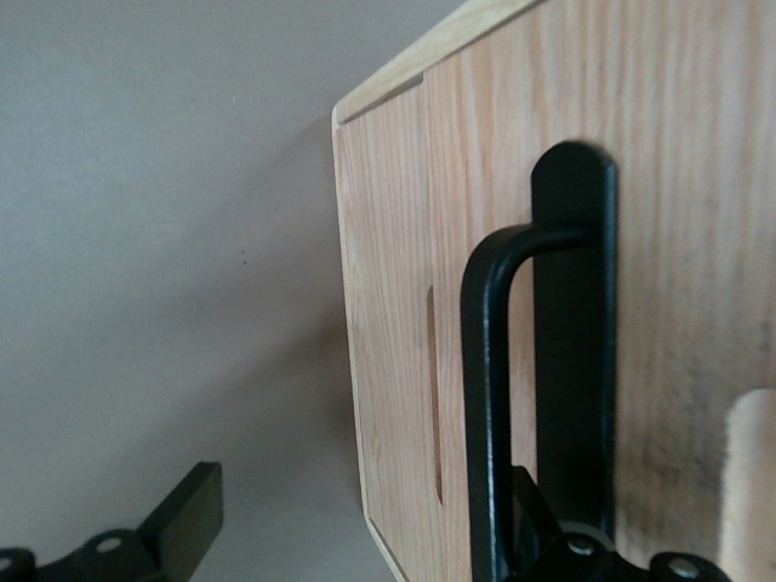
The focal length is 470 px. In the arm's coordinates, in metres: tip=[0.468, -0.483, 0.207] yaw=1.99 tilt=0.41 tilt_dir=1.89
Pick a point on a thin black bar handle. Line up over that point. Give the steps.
Thin black bar handle: at (488, 400)
Going straight down, the gripper lands at: (265, 321)
Error right in the image ≈ 0.020 m
Error up in the image ≈ 0.034 m (measured in the arm's xy plane; from this camera angle, the point appears below the landing spot)
Image right, in the arm's axes = (cos(yaw), sin(yaw)) = (cos(1.99), sin(1.99)) = (-0.407, 0.913)
Image up, in the arm's axes = (-sin(yaw), cos(yaw)) = (-0.913, -0.407)
Move = error right × image right + error up × image up = 0.020 × (-0.407, 0.913) + 0.034 × (-0.913, -0.407) = (-0.039, 0.004) m
Target = tip + move = (0.468, -0.483) + (-0.039, 0.004) = (0.429, -0.479) m
Length of the move = √((-0.039)² + 0.004²) = 0.039 m
Already lined up (within 0.02 m)? 0.039 ≥ 0.02, so no
